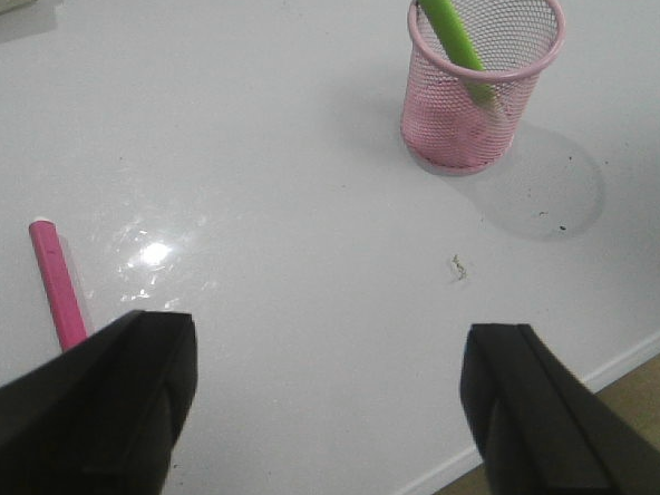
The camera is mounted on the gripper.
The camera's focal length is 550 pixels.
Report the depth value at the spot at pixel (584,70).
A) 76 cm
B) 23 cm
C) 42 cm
C)
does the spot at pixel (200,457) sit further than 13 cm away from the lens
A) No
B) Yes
B)
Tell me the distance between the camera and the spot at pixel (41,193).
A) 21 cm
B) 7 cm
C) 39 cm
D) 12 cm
C)
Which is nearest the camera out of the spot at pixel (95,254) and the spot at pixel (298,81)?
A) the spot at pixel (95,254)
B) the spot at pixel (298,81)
A)
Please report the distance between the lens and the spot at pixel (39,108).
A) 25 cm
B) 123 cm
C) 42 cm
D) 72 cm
C)
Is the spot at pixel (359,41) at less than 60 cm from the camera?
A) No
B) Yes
B)
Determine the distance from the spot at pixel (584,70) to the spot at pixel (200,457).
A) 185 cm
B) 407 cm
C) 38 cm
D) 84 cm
C)
